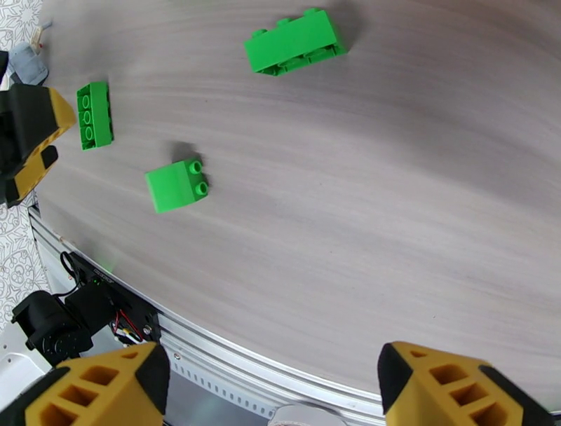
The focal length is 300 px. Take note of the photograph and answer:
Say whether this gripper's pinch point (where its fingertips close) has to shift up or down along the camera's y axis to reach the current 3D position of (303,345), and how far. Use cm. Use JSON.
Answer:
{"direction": "down", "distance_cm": 6.2}

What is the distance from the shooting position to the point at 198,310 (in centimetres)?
27.6

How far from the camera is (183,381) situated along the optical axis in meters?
0.353

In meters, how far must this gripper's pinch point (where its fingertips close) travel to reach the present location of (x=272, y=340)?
0.170

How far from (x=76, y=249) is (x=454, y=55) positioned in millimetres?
488

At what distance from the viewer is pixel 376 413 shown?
0.237 metres

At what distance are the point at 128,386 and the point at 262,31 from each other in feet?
0.539

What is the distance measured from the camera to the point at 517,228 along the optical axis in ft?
0.444

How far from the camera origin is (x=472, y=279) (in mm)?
159

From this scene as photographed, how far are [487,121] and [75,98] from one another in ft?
1.254

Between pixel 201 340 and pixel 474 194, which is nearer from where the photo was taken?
pixel 474 194

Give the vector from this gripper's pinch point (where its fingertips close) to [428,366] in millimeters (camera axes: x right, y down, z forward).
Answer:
(41, -6, -22)

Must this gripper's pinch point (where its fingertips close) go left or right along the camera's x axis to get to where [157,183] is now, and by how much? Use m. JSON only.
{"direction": "left", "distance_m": 0.088}

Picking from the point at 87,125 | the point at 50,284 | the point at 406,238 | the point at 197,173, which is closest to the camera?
the point at 406,238

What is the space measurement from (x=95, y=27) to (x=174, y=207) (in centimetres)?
22.6

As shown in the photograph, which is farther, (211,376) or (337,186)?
(211,376)

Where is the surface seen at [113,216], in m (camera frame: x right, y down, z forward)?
(-0.177, 0.001, 0.285)

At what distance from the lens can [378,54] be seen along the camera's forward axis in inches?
5.50

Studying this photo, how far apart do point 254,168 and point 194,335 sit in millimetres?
206

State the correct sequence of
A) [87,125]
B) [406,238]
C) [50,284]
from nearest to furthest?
[406,238] → [87,125] → [50,284]

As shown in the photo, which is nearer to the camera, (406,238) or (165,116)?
(406,238)

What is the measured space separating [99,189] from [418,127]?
308 mm

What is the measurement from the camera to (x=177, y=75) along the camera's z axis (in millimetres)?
194

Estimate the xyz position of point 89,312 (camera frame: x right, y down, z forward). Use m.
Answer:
(-0.235, 0.121, 0.296)

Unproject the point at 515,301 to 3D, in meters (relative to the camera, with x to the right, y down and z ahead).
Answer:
(0.169, 0.061, 0.148)

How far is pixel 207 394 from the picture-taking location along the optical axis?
0.340 metres

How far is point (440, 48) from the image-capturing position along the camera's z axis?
12.3cm
